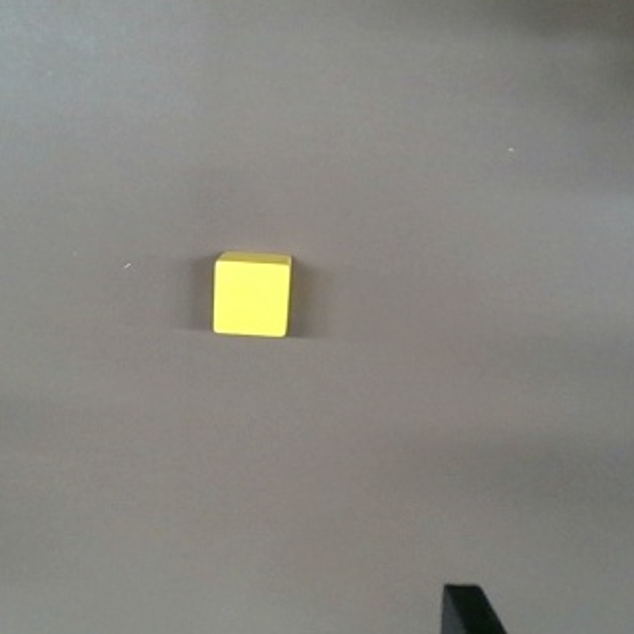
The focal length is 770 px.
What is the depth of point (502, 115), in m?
0.523
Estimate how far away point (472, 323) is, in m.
0.557
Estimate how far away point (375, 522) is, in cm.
59.7
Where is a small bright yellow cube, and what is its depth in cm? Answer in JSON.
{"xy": [254, 280], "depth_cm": 51.3}
